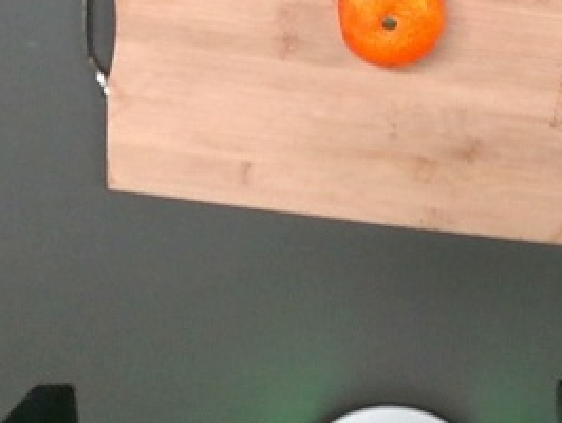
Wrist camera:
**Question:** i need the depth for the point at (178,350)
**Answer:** ~65.2 centimetres

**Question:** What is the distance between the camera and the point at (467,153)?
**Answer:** ~54.7 centimetres

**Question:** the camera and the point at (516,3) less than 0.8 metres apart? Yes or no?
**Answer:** yes

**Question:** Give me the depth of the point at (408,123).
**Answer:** ~54.4 centimetres

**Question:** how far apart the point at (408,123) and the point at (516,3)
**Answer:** ~10.7 centimetres

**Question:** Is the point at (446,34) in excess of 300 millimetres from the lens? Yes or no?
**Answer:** yes

